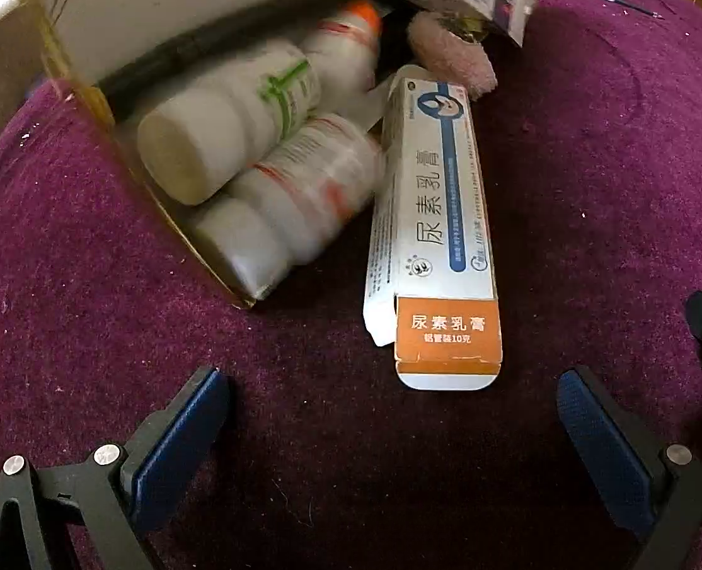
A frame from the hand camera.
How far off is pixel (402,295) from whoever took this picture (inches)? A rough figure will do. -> Roughly 4 in from the viewpoint.
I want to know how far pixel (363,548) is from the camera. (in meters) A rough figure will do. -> About 0.09 m.
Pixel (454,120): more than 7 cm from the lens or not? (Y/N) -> Y
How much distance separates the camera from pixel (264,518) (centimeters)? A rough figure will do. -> It's 10 cm away.
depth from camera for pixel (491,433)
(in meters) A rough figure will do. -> Pixel (491,433) sits about 0.10 m away.
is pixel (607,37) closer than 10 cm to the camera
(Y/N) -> N
